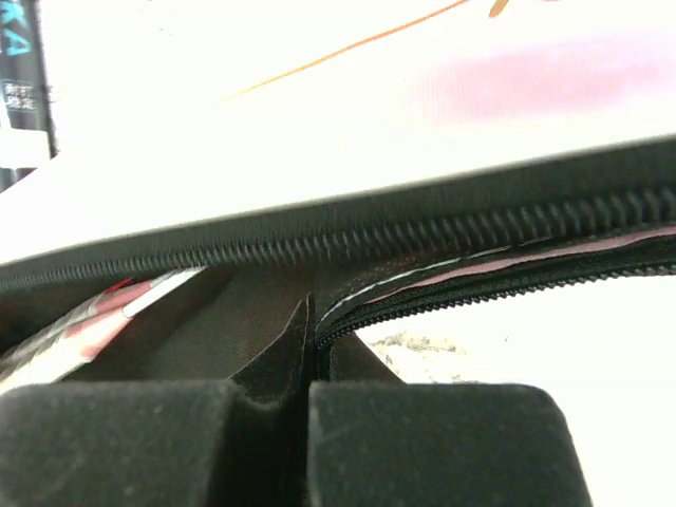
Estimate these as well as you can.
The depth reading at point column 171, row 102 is 414 mm.
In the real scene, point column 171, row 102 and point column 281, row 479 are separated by 430 mm, point to point.
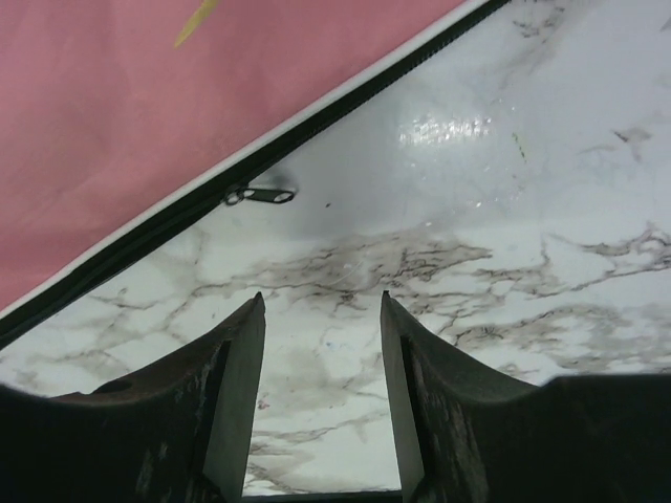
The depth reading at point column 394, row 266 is 183 mm.
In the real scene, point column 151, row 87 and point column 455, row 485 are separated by 145 mm, point to point.
